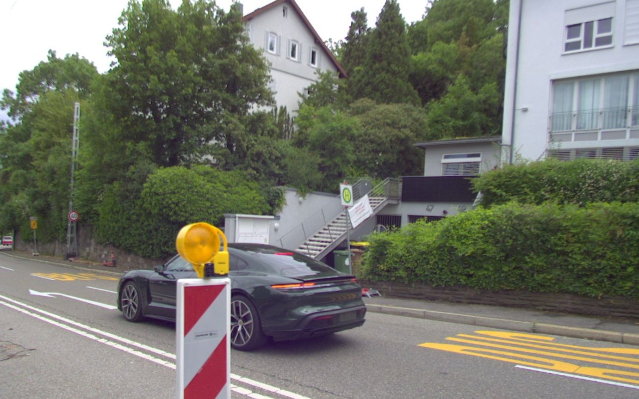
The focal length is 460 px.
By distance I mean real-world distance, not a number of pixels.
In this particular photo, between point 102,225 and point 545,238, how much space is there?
20102mm

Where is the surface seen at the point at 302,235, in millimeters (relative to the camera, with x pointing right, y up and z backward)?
(-794, -1573, -20878)

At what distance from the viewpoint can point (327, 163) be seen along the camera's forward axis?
23378 mm

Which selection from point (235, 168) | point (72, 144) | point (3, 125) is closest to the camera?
point (235, 168)

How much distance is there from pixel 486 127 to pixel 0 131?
4850 centimetres

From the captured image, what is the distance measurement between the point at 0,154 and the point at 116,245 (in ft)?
109

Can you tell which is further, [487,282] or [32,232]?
[32,232]

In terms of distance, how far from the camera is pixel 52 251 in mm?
30731

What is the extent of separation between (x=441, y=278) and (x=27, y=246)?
3985cm

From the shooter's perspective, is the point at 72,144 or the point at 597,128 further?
the point at 72,144

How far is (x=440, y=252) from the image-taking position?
36.5 ft

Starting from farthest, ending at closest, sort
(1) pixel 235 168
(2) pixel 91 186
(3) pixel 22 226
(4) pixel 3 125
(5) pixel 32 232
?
1. (4) pixel 3 125
2. (3) pixel 22 226
3. (5) pixel 32 232
4. (2) pixel 91 186
5. (1) pixel 235 168

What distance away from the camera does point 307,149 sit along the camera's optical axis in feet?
68.5

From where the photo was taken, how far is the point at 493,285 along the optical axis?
10451mm

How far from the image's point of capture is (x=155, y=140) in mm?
21320

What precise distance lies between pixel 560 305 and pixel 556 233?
1397 millimetres

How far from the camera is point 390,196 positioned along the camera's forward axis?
22.1 metres

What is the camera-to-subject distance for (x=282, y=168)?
893 inches

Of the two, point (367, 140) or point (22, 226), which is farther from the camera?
point (22, 226)

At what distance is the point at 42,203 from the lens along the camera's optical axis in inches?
1178

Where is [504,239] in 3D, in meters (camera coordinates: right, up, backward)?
(3.90, -0.85, -10.41)

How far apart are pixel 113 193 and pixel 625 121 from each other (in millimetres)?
22296

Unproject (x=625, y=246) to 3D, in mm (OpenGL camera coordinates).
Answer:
(5531, -854, -9160)
